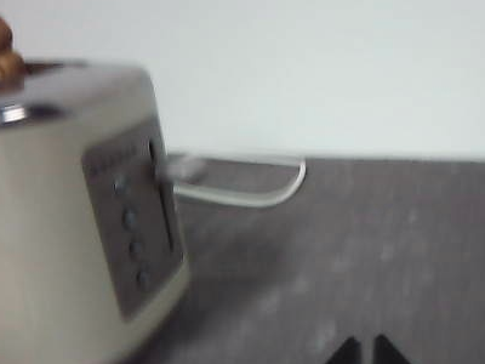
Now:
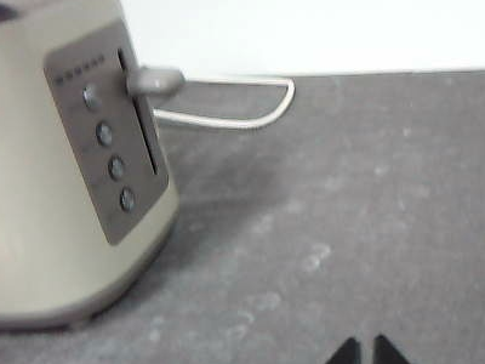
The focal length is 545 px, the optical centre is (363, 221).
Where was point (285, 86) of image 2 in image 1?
[297, 168]
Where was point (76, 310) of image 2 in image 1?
out of view
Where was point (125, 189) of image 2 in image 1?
[142, 269]
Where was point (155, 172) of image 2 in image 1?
[172, 252]
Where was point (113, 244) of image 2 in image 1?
[127, 321]
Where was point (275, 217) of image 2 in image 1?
[283, 296]
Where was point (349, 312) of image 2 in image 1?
out of view
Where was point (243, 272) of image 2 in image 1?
[248, 350]
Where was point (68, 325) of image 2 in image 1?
out of view
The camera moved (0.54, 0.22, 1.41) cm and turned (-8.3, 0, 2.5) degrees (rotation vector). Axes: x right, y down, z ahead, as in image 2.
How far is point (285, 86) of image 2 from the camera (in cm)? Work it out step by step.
Same point in image 1: (297, 168)
Lens distortion: small
Without the rotation = (297, 168) rotated by (8.3, 0, -2.5) degrees = (291, 90)
Shift in x = 291 - 285 = 6 px, too small to triangulate
Depth ≈ 68.7 cm
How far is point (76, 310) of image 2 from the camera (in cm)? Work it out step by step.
Same point in image 1: out of view, so can't triangulate
Depth ≈ 31.2 cm
